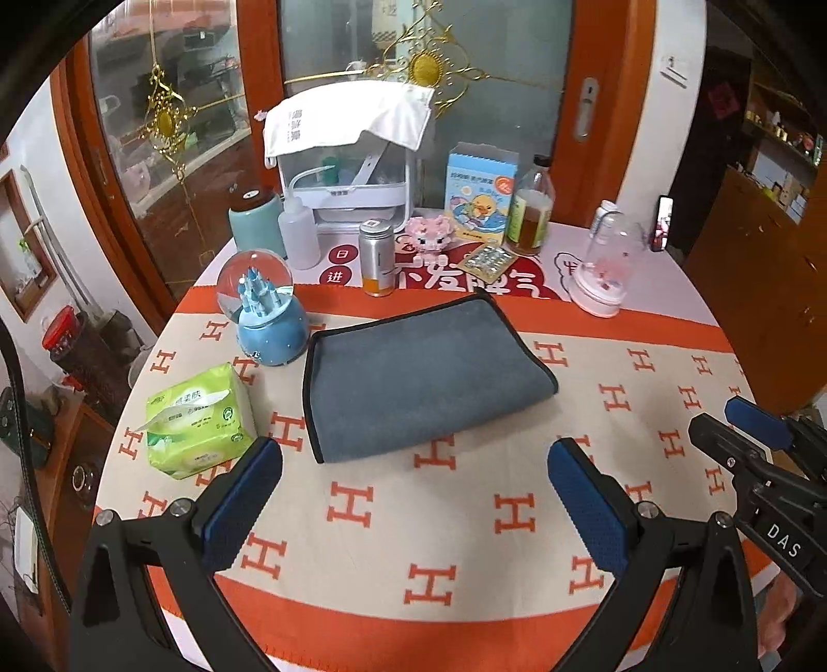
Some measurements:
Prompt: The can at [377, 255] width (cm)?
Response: The breadth of the can at [377, 255] is about 5.0 cm.

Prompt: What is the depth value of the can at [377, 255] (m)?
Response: The camera is separated from the can at [377, 255] by 0.434 m.

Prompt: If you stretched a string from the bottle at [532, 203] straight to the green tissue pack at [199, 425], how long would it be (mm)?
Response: A straight line from the bottle at [532, 203] to the green tissue pack at [199, 425] would be 593 mm long.

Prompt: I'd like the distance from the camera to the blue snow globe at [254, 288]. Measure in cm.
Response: Looking through the camera, the blue snow globe at [254, 288] is about 34.2 cm away.

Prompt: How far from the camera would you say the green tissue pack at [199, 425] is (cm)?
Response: Relative to the camera, the green tissue pack at [199, 425] sits at a depth of 28.2 cm.

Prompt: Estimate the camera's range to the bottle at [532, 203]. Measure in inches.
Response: Looking through the camera, the bottle at [532, 203] is about 19.3 in away.

